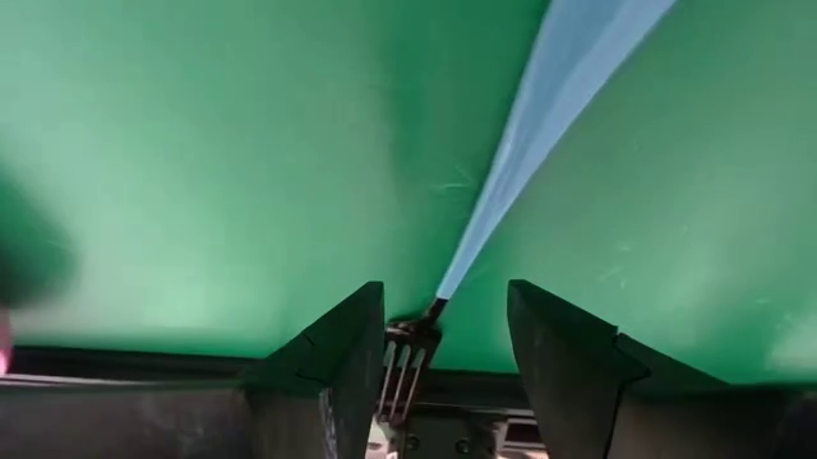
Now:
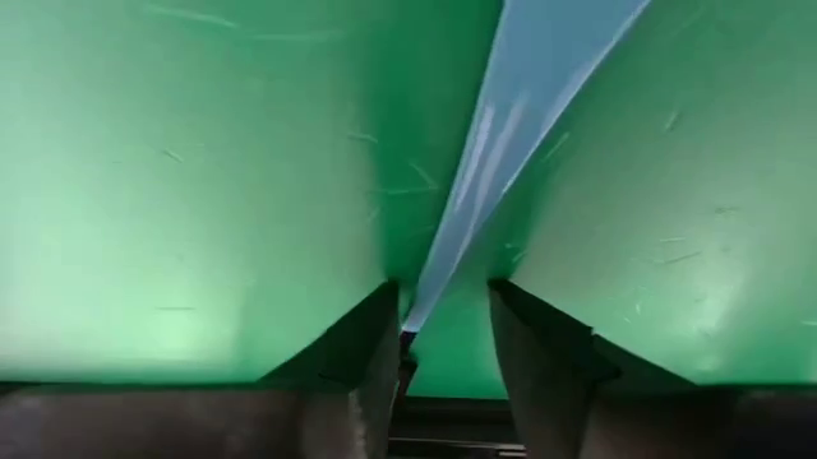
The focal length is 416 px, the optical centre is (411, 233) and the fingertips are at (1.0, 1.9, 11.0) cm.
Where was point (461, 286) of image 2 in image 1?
[485, 263]
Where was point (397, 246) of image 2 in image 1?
[432, 231]
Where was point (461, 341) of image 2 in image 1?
[480, 316]
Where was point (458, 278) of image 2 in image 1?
[484, 255]
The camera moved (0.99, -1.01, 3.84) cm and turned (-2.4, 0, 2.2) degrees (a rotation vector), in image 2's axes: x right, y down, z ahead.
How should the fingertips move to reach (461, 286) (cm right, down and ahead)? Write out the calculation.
In image 1: (485, 263)
Lens distortion: small
Without the rotation = (485, 263) rotated by (2.4, 0, -2.2) degrees = (486, 243)
Parallax in y = 243 − 286 = -43 px
Pixels from centre = 243 − 233 = 10 px
Depth = (focal length × move down − pixels from centre × move ahead) ÷ parallax = (416 × (-1.01) − 10 × 3.84) ÷ (-43) = (-420.16 − 38.4) ÷ (-43) = -458.56 ÷ (-43) = 10.7 cm
Right of the camera = (x − centre x) × depth ÷ focal length = (461 − 411) × 10.7 ÷ 416 = 1.3 cm
Down from the camera = (y − centre y) × depth ÷ focal length = (286 − 233) × 10.7 ÷ 416 = 1.4 cm
From the fingertips = (right, down, depth) − fingertips = (1.3, 1.4, 10.7) − (1.0, 1.9, 11.0) = (0.3, -0.5, -0.3) cm
Would closing now pinch that exact spot? yes
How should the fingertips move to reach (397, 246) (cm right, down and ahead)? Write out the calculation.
In image 1: (432, 231)
Lens distortion: small
Without the rotation = (432, 231) rotated by (2.4, 0, -2.2) degrees = (432, 213)
Parallax in x = 432 − 397 = 35 px
Pixels from centre = 432 − 411 = 21 px
Depth = (focal length × move right − pixels from centre × move ahead) ÷ parallax = (416 × 0.99 − 21 × 3.84) ÷ 35 = (411.84 − 80.64) ÷ 35 = 331.2 ÷ 35 = 9.5 cm
Right of the camera = (x − centre x) × depth ÷ focal length = (397 − 411) × 9.5 ÷ 416 = -0.3 cm
Down from the camera = (y − centre y) × depth ÷ focal length = (246 − 233) × 9.5 ÷ 416 = 0.3 cm
From the fingertips = (right, down, depth) − fingertips = (-0.3, 0.3, 9.5) − (1.0, 1.9, 11.0) = (-1.3, -1.6, -1.5) cm
Would closing now pinch that exact spot? no
